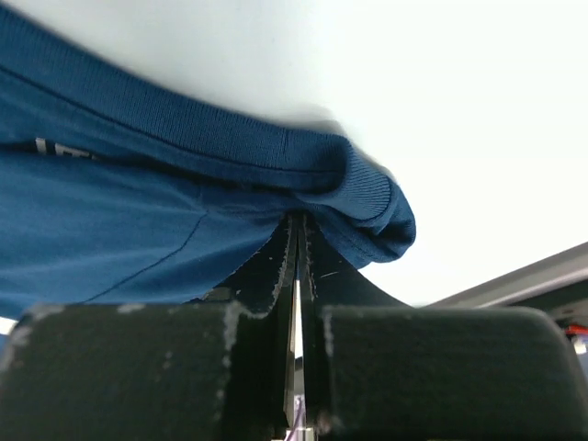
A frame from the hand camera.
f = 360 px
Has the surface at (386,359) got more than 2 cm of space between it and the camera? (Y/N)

Y

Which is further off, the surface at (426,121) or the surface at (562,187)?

the surface at (562,187)

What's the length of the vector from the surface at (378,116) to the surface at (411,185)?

3.9 cm

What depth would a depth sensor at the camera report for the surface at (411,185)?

14.0 cm

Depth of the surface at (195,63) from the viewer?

9.9 cm

